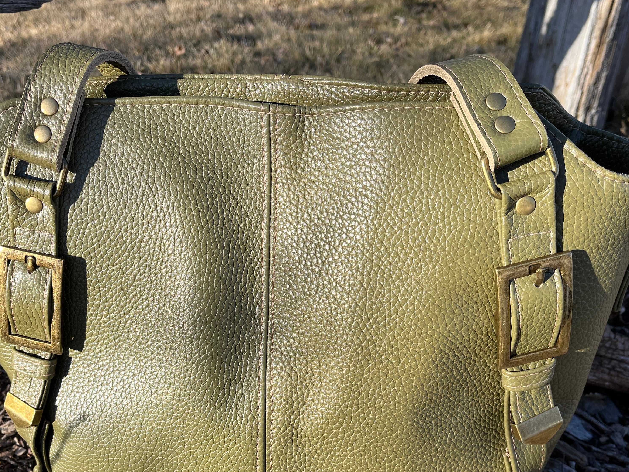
distance between the leather handle at (493,116) and the antique brass buckle at (507,310): 9.6 cm
viewer distance to the leather handle at (493,116): 37.5 cm
estimated depth of the olive green leather purse at (291,300): 40.2 cm
range to the surface at (6,128): 40.3 cm
depth reading for the handle attachment strap at (520,257): 38.0 cm
